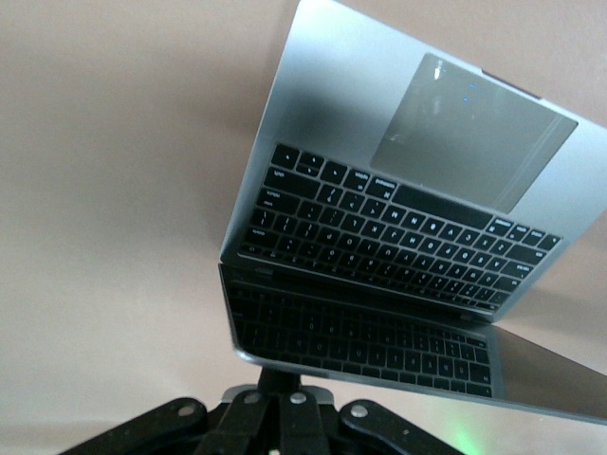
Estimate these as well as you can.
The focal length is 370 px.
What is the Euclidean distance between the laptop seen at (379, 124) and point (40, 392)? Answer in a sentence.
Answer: The actual distance between the laptop seen at (379, 124) and point (40, 392) is close to 44.9 cm.
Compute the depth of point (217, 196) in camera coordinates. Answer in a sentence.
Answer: Point (217, 196) sits 28.3 cm from the camera.
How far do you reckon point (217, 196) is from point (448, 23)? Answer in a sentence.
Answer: Point (217, 196) and point (448, 23) are 19.6 cm apart.
